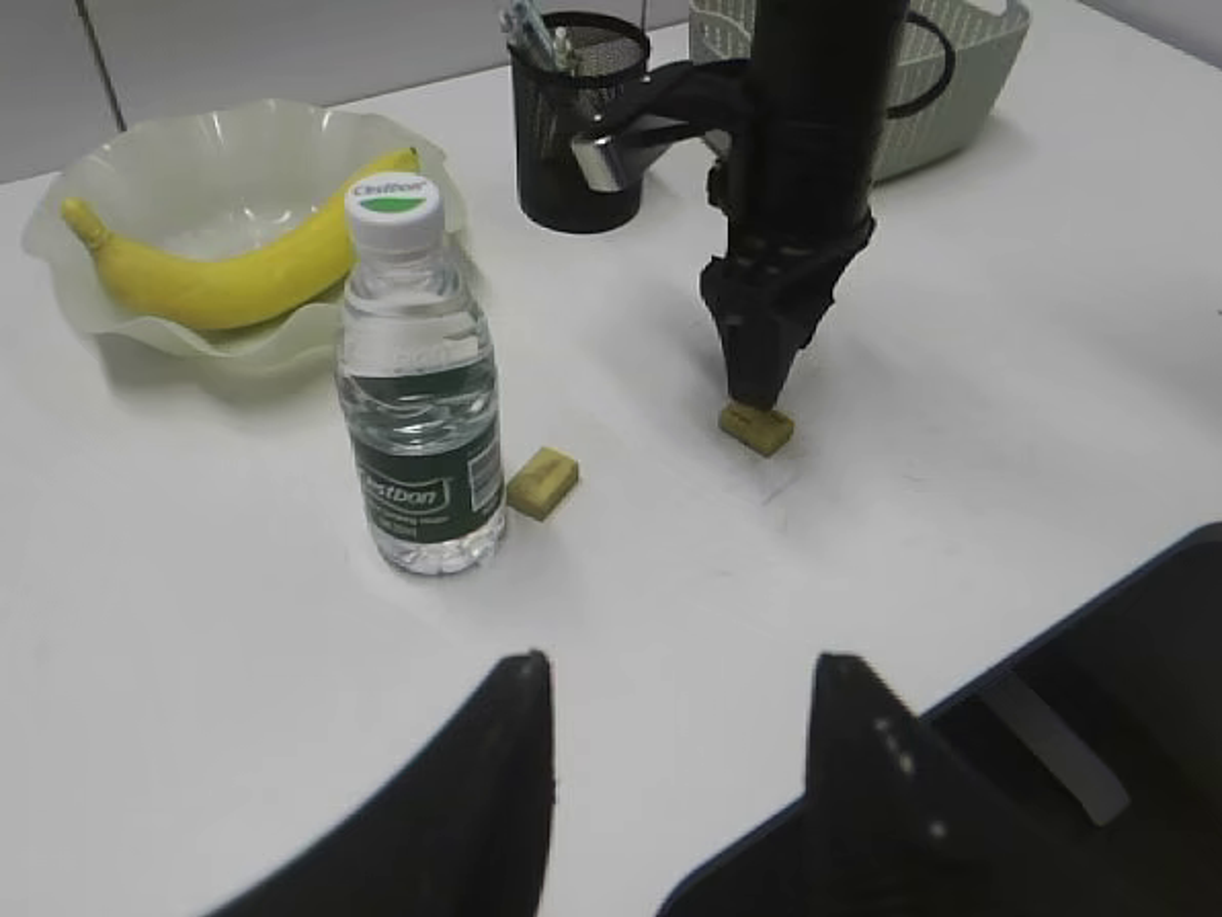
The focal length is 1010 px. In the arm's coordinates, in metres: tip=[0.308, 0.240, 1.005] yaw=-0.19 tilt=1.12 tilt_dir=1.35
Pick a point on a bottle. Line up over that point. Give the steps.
Bottle: at (419, 390)
Where the gripper would land: below the picture
Error right in the picture ≈ -0.081 m
Error up in the picture ≈ 0.204 m
Picture right, in the arm's axes = (cos(yaw), sin(yaw)) = (cos(-0.19), sin(-0.19)) = (0.982, -0.189)
Picture up, in the arm's axes = (-sin(yaw), cos(yaw)) = (0.189, 0.982)
Move = error right · picture right + error up · picture up = -0.081 · (0.982, -0.189) + 0.204 · (0.189, 0.982) = (-0.041, 0.216) m
New position = tip + move = (0.308, 0.240) + (-0.041, 0.216) = (0.267, 0.456) m
Distance to move = √((-0.041)² + 0.216²) = 0.220 m
Lined up to begin with (within 0.02 m)? 0.220 ≥ 0.02, so no
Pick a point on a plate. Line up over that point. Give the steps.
Plate: at (154, 337)
Where the gripper would land: below the picture
Error right in the picture ≈ -0.229 m
Error up in the picture ≈ 0.308 m
Picture right, in the arm's axes = (cos(yaw), sin(yaw)) = (cos(-0.19), sin(-0.19)) = (0.982, -0.189)
Picture up, in the arm's axes = (-sin(yaw), cos(yaw)) = (0.189, 0.982)
Move = error right · picture right + error up · picture up = -0.229 · (0.982, -0.189) + 0.308 · (0.189, 0.982) = (-0.167, 0.346) m
New position = tip + move = (0.308, 0.240) + (-0.167, 0.346) = (0.141, 0.586) m
Distance to move = √((-0.167)² + 0.346²) = 0.384 m
Lined up to begin with (within 0.02 m)? 0.384 ≥ 0.02, so no
